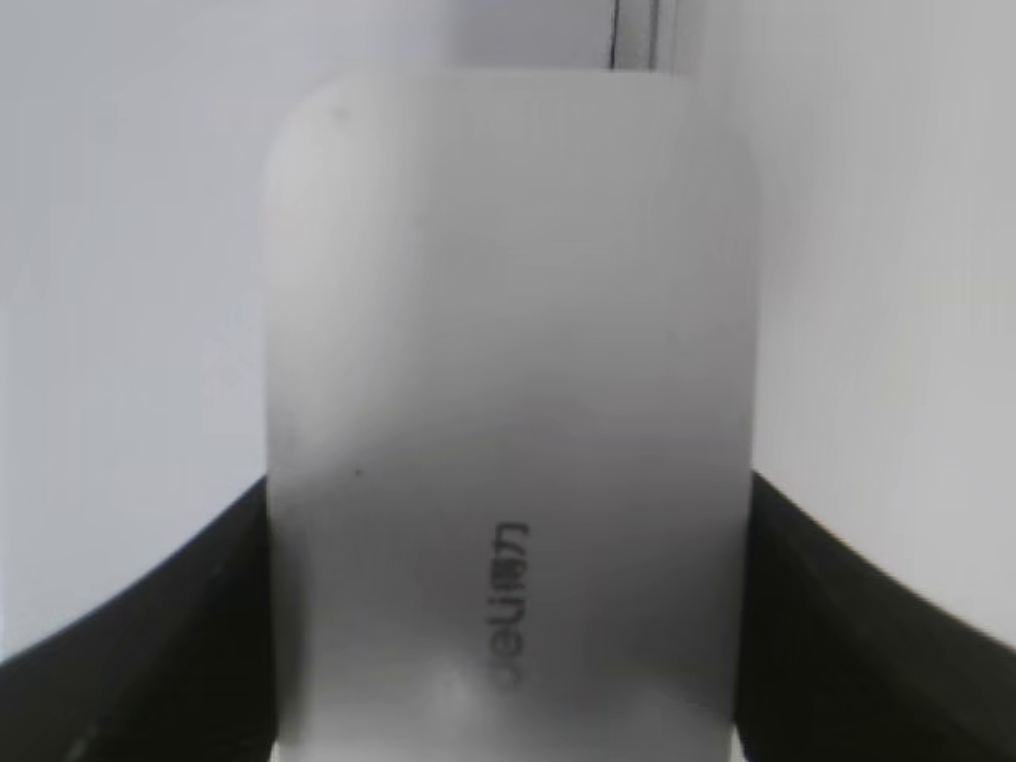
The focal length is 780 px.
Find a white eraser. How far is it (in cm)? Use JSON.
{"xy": [508, 318], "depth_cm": 9.0}
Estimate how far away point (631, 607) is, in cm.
9.4
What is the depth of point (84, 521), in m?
0.25
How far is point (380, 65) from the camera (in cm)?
24.1
